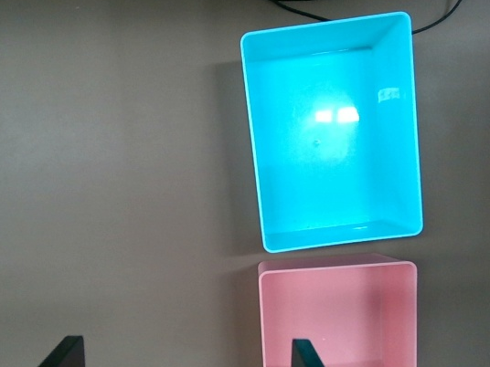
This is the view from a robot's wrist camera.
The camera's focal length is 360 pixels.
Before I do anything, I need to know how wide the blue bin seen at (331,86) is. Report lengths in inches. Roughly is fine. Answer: 10 inches.
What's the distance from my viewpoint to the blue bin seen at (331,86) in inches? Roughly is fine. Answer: 24 inches.
